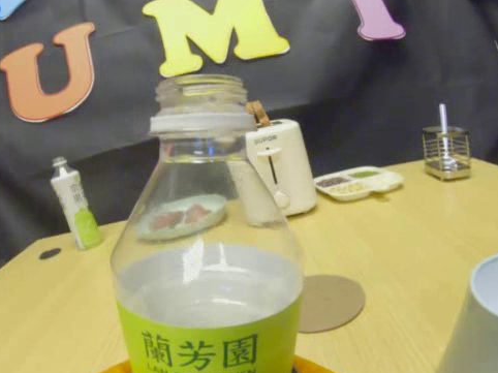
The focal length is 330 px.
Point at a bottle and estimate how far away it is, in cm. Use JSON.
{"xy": [205, 256], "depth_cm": 9.0}
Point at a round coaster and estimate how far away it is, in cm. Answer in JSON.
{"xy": [334, 292], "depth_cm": 29.2}
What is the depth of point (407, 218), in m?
0.415
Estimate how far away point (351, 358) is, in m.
0.206
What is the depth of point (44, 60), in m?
0.725
